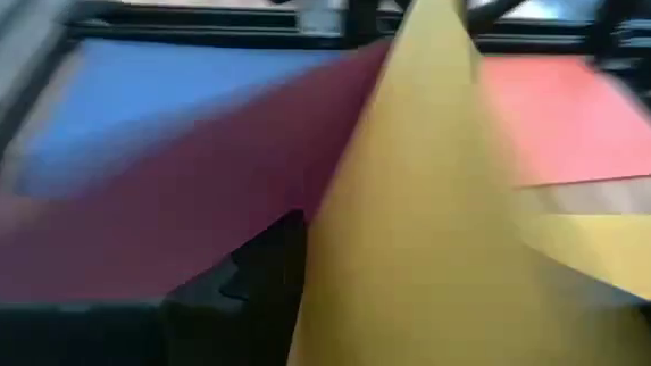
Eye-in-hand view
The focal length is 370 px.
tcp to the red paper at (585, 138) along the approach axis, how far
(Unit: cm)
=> 33.5
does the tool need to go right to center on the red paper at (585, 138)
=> Yes
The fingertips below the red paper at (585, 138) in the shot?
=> Yes
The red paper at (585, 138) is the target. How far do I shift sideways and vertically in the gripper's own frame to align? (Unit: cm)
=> right: 28.5, down: 6.6
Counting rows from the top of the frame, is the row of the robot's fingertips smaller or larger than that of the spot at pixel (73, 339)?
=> Smaller
